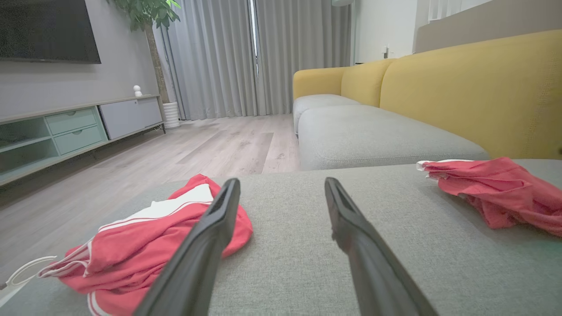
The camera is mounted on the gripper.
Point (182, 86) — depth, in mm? 3587 mm
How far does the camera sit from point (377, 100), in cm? 164.1 cm
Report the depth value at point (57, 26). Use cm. 166.2 cm
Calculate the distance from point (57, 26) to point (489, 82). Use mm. 2884 mm
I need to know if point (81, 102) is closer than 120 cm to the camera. No
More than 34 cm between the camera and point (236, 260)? No
